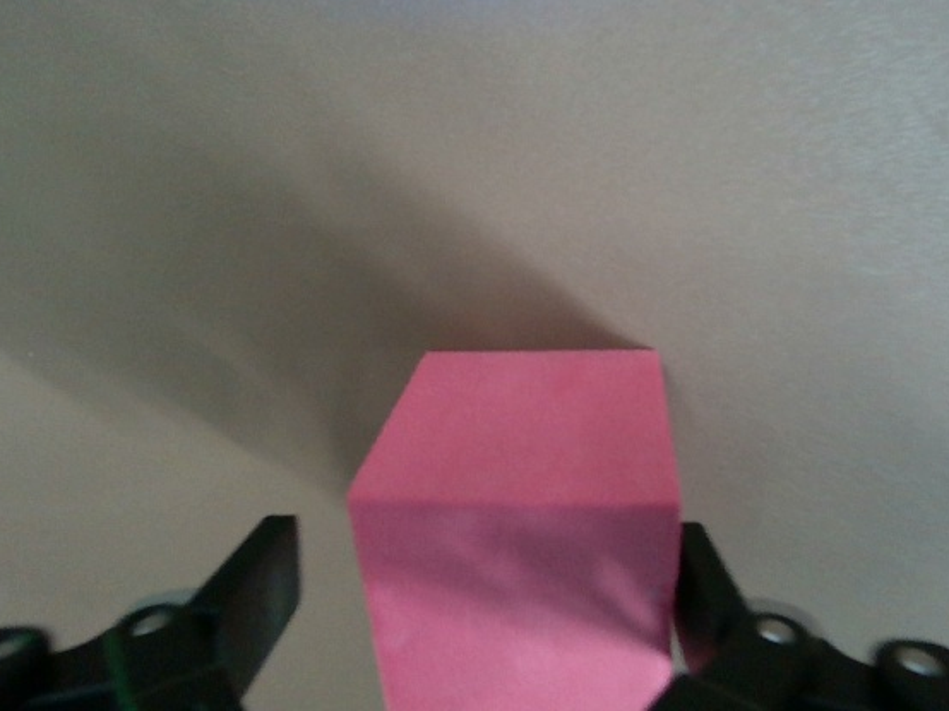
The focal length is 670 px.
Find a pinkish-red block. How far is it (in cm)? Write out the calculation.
Pixel: (514, 495)
Edges: (355, 530), (679, 530)
Span in the image = 679 - 355 = 324 px
Real span ≈ 5.7 cm
Depth = focal length · real span / span in the image = 670 · 5.7 / 324 = 11.8 cm
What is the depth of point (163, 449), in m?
0.191
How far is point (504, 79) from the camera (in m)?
0.142
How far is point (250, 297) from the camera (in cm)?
16.8
